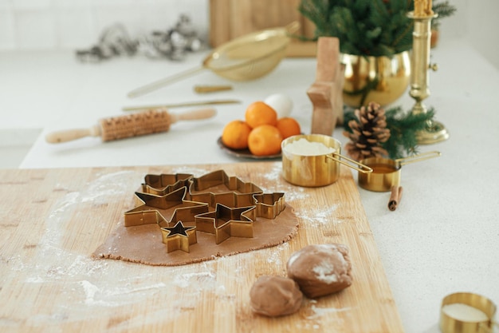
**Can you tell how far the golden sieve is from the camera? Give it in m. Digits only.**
2.05

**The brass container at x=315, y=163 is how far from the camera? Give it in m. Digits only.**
1.46

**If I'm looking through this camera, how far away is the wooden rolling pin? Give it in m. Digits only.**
1.70

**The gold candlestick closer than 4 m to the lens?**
Yes.

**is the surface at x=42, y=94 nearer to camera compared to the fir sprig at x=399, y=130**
No.

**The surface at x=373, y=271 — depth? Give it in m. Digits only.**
1.26

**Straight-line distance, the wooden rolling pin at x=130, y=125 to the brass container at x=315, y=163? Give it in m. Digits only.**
0.39

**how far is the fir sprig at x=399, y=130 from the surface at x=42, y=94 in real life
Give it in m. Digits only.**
0.77

